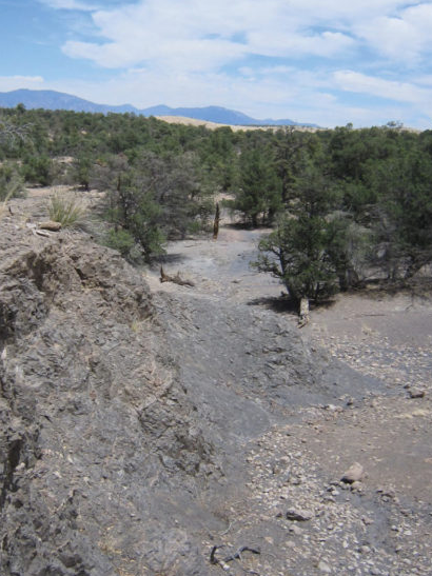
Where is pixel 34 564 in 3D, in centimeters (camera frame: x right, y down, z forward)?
(-124, 188, 424)

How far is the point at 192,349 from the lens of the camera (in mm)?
10182

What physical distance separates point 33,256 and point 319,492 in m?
4.35

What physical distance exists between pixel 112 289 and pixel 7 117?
7.72ft

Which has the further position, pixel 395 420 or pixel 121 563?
pixel 395 420

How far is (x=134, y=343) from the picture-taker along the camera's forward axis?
738cm

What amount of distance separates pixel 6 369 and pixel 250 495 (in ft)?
11.0

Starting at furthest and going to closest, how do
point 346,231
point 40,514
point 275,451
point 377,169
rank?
point 377,169, point 346,231, point 275,451, point 40,514

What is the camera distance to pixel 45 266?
6628 mm

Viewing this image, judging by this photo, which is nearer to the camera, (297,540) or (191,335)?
(297,540)

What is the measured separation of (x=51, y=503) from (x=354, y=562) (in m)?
3.10

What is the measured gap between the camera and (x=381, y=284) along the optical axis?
1705 cm

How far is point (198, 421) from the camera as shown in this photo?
25.8 feet

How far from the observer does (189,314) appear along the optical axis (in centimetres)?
1099

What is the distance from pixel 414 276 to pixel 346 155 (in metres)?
16.0

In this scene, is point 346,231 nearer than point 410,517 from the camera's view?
No

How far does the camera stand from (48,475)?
203 inches

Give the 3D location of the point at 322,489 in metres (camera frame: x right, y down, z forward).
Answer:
(1.28, 2.42, 7.68)

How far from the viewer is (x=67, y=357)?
6351 millimetres

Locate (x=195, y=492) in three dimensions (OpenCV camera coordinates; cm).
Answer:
(-23, 217, 670)

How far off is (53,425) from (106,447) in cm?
62

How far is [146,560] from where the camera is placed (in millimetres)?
5124

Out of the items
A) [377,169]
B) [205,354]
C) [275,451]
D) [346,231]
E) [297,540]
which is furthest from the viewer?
[377,169]
